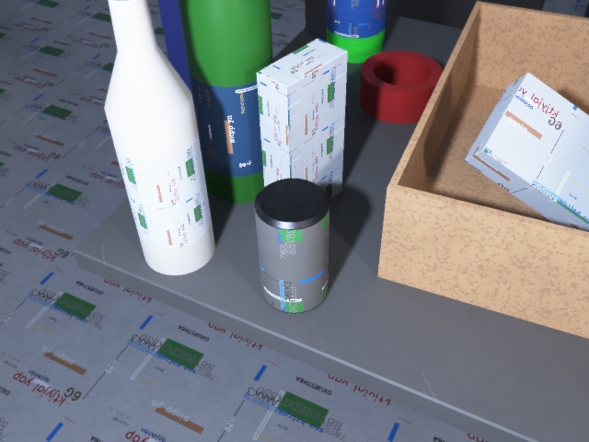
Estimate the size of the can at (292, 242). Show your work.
True size ≈ 13.1 cm
Opposite edges: (292, 178), (292, 312)
Size in pixels = 312 − 178 = 134 px
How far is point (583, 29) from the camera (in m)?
0.792
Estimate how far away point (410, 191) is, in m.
0.560
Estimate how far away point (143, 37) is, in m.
0.499
